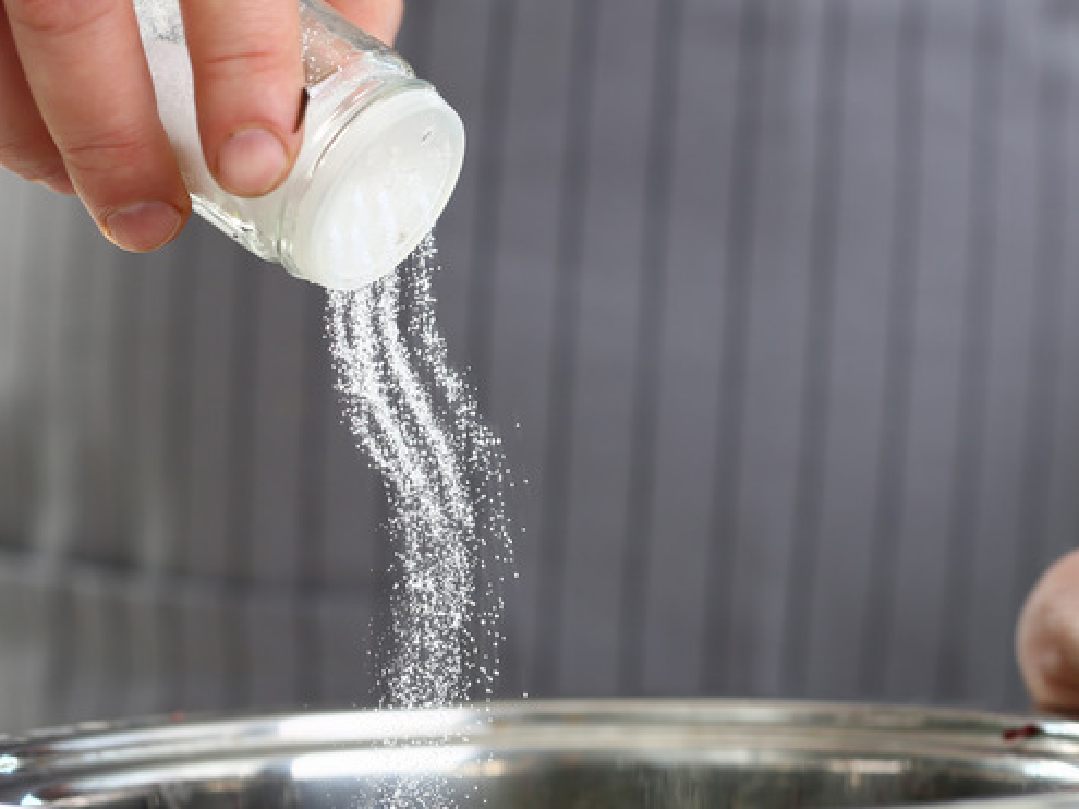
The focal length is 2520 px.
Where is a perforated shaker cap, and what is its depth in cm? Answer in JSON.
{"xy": [376, 188], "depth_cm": 42.8}
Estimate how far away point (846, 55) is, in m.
0.641
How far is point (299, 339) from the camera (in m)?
0.632
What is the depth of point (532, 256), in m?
0.634
